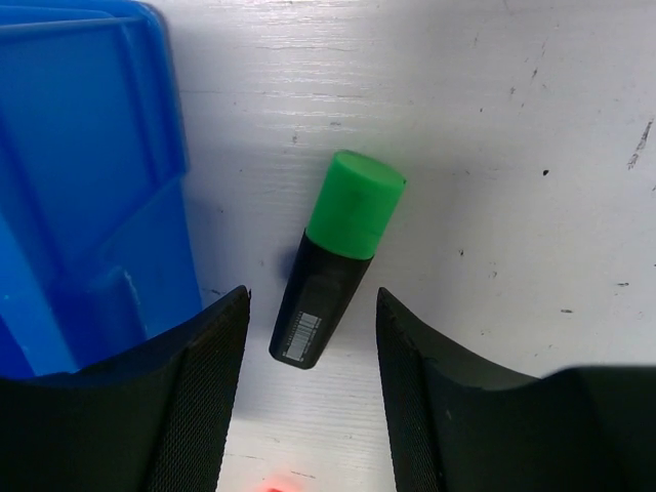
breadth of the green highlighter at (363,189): 2.6cm
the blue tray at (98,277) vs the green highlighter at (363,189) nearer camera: the blue tray
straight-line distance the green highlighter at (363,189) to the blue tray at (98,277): 8.0cm
